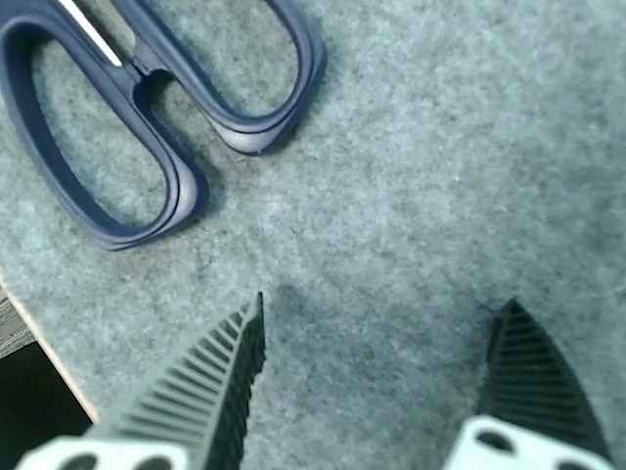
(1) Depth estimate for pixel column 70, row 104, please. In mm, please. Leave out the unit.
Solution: 120
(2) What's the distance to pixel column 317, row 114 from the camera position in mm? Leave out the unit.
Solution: 112
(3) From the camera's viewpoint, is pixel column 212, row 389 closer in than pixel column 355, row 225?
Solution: yes
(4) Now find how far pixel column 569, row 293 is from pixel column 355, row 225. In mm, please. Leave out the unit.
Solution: 56
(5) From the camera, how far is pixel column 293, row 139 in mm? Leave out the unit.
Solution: 113
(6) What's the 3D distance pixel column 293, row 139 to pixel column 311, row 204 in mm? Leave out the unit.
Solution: 17
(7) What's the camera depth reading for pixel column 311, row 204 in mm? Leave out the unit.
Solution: 115
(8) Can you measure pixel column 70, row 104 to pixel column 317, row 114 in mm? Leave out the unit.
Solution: 67
